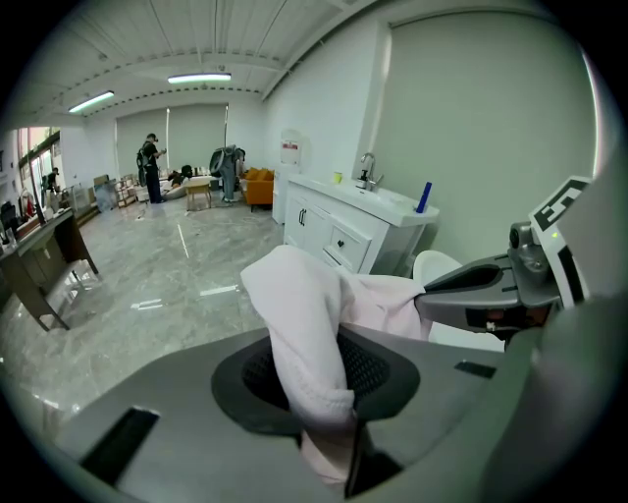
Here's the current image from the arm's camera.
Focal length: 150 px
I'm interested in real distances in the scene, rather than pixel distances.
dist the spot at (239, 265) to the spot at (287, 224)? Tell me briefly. roughly 0.6 m
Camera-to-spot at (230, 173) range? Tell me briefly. Looks like 2.6 m.
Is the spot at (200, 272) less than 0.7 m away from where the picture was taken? No.
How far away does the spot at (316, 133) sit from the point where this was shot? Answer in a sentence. The spot at (316, 133) sits about 1.5 m away.
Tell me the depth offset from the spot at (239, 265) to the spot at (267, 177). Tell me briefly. Around 1.2 m deeper.
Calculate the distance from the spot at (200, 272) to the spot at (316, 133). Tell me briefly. Just about 2.0 m.
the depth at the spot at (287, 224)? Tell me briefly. Close to 1.3 m.
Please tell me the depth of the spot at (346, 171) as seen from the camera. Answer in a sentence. The camera is 1.2 m from the spot at (346, 171).
